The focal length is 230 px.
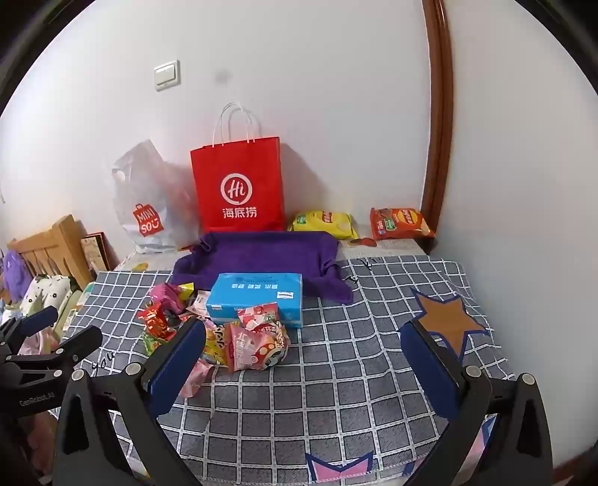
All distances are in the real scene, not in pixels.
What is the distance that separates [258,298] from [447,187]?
621mm

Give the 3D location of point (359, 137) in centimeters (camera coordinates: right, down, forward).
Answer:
(15.8, -33.1, 58.2)

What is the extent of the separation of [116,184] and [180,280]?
0.344 metres

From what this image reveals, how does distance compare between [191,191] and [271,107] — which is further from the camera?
[191,191]

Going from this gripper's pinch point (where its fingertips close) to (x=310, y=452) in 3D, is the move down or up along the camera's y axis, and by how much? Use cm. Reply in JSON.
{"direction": "down", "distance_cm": 19.6}

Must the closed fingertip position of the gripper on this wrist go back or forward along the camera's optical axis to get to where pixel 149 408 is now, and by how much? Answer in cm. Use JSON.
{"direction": "back", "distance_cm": 8.2}

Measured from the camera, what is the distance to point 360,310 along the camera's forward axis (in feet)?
1.297

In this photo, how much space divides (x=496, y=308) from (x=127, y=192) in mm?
969

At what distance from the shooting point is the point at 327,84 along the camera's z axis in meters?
0.495

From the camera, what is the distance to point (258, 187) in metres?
0.546

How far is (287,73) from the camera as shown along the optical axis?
47.4cm

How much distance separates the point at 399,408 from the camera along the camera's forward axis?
0.754 ft

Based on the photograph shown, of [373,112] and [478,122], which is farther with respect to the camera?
[373,112]

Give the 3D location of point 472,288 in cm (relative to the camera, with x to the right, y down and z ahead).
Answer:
(44.7, 9.1, 48.9)

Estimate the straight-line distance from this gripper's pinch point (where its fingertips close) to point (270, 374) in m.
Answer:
0.207

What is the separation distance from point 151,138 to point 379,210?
752 mm

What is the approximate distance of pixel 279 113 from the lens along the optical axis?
0.540 metres

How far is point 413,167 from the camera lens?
62.6cm

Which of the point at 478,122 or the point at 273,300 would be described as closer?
the point at 273,300

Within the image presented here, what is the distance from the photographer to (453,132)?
49.7 cm

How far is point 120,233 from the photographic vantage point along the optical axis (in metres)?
0.713

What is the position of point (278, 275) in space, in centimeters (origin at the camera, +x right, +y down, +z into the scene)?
(-4.4, 3.7, 39.9)

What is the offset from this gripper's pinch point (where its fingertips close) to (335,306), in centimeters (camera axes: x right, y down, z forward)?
(5.6, 5.8, 28.3)

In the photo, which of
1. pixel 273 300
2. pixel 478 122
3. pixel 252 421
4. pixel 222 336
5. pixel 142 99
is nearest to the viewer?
pixel 252 421

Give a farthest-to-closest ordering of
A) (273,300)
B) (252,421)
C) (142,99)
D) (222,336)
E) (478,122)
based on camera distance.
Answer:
1. (142,99)
2. (478,122)
3. (273,300)
4. (222,336)
5. (252,421)

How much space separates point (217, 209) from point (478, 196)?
687mm

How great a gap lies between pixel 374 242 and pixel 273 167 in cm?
33.8
